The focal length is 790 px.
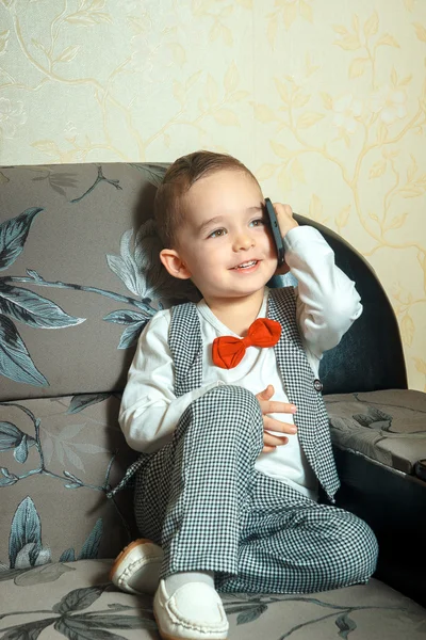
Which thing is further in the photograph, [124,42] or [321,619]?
[124,42]

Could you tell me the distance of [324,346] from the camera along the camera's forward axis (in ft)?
4.32

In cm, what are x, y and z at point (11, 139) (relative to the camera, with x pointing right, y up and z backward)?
(-41, 37, -161)

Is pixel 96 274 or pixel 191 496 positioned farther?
pixel 96 274

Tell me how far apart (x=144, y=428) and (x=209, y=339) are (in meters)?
0.20

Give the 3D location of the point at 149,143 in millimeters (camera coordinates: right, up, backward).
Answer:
(-135, 375, -1679)

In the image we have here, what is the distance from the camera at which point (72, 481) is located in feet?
4.15

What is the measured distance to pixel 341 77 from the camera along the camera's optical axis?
176 centimetres

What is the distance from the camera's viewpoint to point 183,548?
38.3 inches

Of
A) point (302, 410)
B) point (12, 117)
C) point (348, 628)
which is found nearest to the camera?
point (348, 628)

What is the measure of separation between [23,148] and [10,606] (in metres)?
0.94

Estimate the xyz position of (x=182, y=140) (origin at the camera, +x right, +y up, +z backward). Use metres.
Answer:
(-0.07, 0.38, -1.69)

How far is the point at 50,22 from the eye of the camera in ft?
5.22

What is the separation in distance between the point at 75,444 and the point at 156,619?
383 mm

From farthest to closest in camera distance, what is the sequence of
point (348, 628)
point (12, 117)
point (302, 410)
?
point (12, 117), point (302, 410), point (348, 628)

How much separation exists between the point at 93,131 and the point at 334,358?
697 millimetres

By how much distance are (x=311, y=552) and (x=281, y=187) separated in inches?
36.8

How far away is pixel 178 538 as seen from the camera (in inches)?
38.6

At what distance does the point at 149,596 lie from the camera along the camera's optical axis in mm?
1078

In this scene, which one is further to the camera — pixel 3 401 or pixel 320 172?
pixel 320 172

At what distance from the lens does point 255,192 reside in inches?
53.5

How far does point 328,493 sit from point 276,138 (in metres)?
0.86

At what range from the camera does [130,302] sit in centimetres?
137
